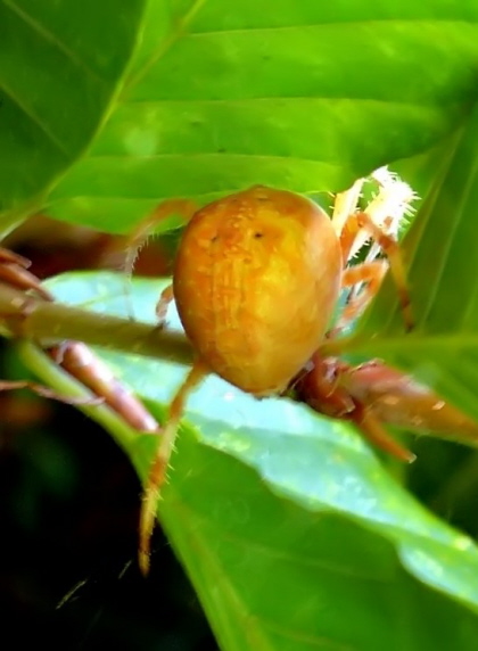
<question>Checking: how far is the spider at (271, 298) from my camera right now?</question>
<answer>83 millimetres</answer>
